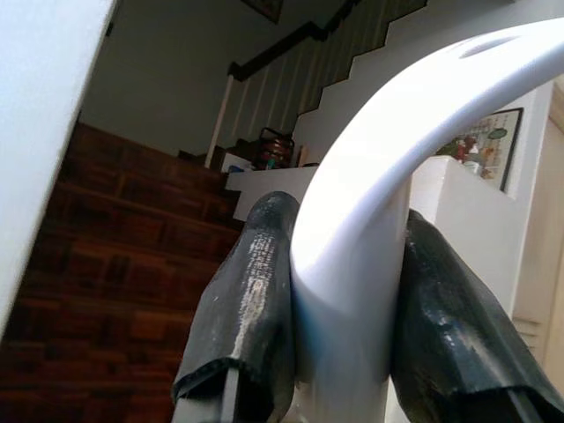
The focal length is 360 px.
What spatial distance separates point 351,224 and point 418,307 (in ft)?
0.059

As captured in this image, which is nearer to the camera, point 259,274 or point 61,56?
point 259,274

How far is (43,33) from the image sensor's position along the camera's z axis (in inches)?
20.02

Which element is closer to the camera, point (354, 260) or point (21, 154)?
point (354, 260)

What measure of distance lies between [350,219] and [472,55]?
0.037 meters

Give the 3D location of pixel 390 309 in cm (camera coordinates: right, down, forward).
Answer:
(2.0, 1.8, 6.4)

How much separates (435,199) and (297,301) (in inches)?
39.41

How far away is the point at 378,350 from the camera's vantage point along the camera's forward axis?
67 mm

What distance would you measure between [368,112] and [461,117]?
0.016 metres

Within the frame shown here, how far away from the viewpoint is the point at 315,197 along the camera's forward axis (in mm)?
64

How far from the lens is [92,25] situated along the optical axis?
54.1 cm

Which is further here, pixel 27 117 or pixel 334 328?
pixel 27 117

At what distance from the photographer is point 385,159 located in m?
0.057

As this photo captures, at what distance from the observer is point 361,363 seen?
6.6cm

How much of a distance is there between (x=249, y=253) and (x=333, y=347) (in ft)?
0.076

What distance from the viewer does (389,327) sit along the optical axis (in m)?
0.066

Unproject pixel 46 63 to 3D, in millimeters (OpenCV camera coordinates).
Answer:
(-334, -206, 511)

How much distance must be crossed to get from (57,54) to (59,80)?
0.037m

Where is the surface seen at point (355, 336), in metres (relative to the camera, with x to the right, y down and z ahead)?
(0.013, 0.023, 0.064)

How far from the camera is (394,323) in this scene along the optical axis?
2.59 inches

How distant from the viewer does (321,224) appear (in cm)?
6.1
